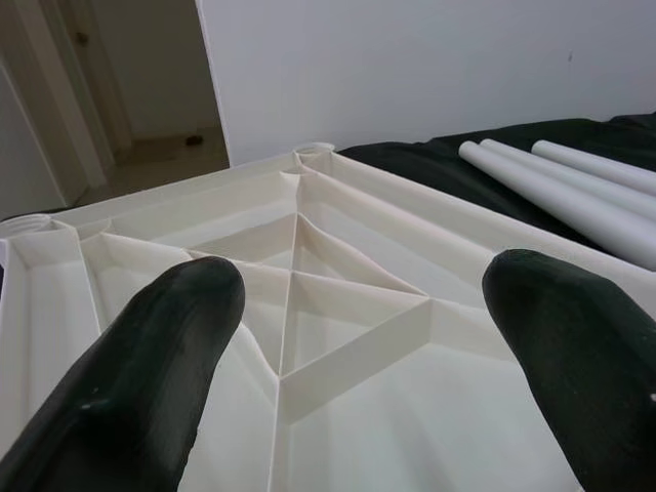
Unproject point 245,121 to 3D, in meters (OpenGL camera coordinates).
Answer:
(-0.118, 0.171, -0.572)

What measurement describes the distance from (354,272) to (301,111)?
35.0 centimetres

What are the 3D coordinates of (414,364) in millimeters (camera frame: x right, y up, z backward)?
(49, -70, -248)

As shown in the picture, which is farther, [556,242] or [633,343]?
[556,242]

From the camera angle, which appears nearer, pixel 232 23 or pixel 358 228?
pixel 358 228

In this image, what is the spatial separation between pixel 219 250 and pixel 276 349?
13.7 cm

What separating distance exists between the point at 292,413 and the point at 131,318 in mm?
162

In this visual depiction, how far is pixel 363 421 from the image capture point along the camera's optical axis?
0.213 m

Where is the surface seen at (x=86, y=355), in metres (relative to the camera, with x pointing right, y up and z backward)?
(-0.037, -0.016, -0.062)

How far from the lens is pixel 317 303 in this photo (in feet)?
0.942

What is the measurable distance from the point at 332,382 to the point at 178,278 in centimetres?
16.4

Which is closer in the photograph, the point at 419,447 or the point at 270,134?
the point at 419,447

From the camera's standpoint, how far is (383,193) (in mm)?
446

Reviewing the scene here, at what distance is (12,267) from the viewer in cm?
34.6

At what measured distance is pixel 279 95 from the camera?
56.8 centimetres

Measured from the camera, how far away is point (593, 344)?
6.6 cm

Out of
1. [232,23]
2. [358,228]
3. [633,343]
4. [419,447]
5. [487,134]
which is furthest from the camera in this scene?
[487,134]

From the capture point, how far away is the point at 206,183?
1.567 ft

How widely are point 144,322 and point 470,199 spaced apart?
1.376ft

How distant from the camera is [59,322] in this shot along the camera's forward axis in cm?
28.5

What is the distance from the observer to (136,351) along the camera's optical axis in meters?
0.062

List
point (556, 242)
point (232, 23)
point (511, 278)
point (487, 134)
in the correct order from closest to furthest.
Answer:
point (511, 278) < point (556, 242) < point (232, 23) < point (487, 134)

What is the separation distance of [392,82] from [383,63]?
0.097 ft
